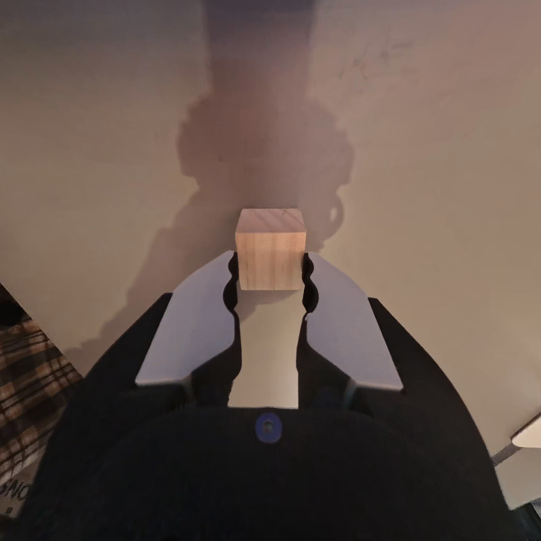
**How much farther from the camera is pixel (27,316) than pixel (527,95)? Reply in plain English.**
Along the optical axis, pixel (27,316) is offset behind pixel (527,95) by 18.5cm.

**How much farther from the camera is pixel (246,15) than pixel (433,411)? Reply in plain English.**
Along the optical axis, pixel (246,15) is offset behind pixel (433,411) by 4.7cm.

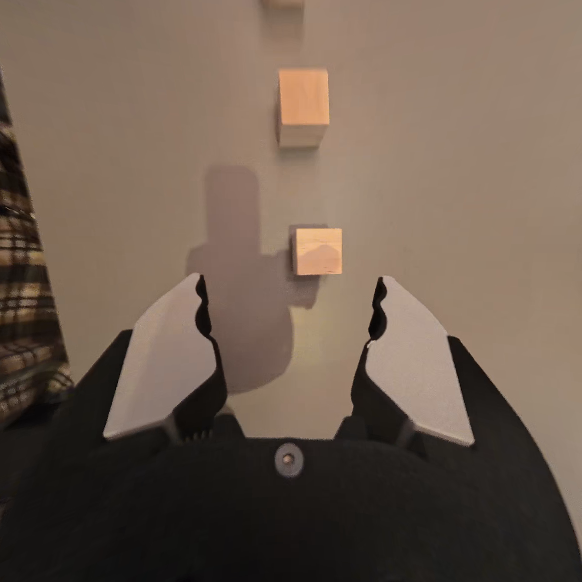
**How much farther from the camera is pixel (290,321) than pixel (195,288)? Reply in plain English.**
Along the optical axis, pixel (290,321) is offset behind pixel (195,288) by 14.3cm.

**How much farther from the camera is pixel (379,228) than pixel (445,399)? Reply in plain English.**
Along the optical axis, pixel (379,228) is offset behind pixel (445,399) by 18.4cm.

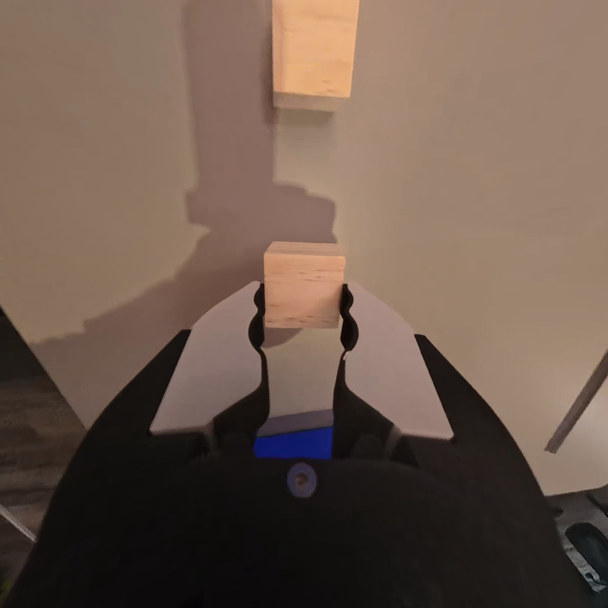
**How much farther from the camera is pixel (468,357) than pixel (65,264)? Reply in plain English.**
Along the optical axis, pixel (468,357) is offset behind pixel (65,264) by 8.5cm.

